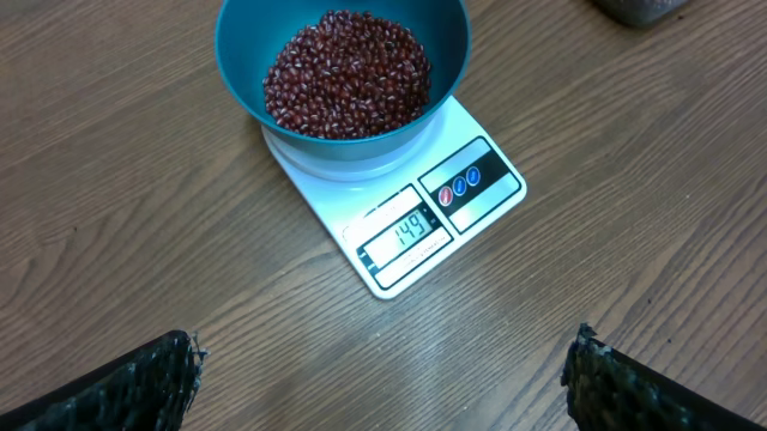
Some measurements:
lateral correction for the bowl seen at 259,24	Left
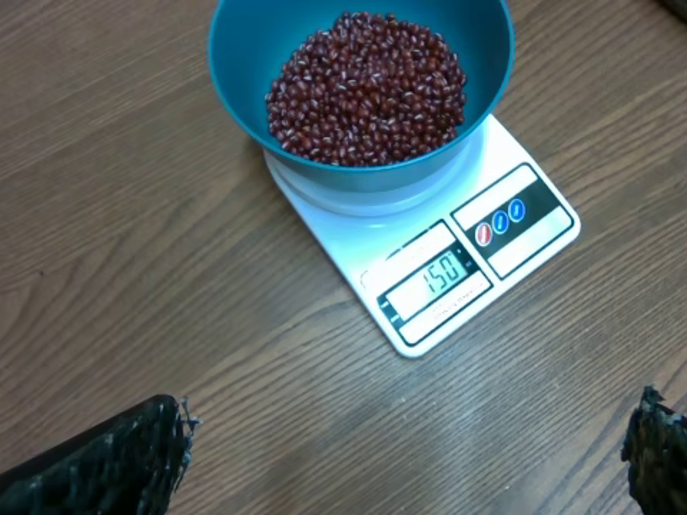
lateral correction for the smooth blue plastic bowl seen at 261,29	Left
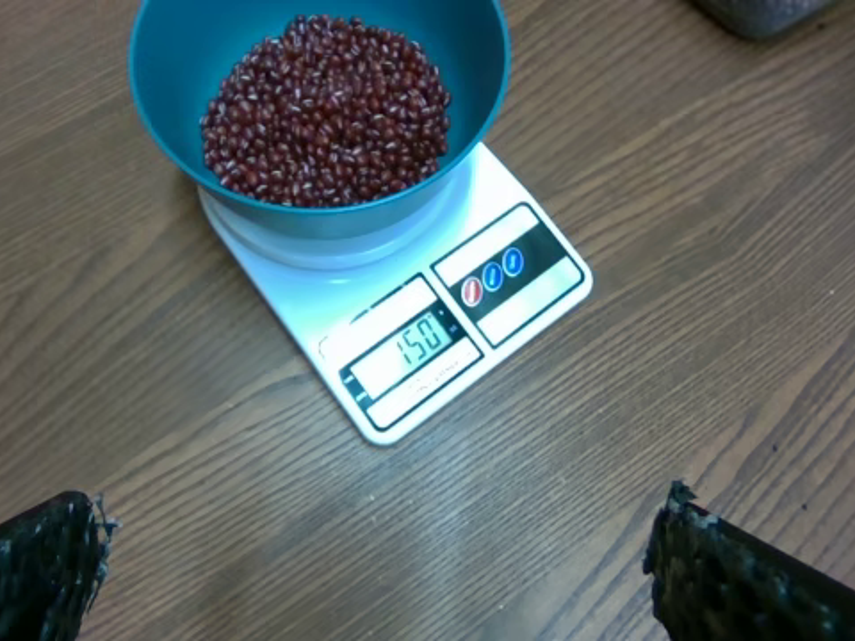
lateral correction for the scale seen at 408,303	Right
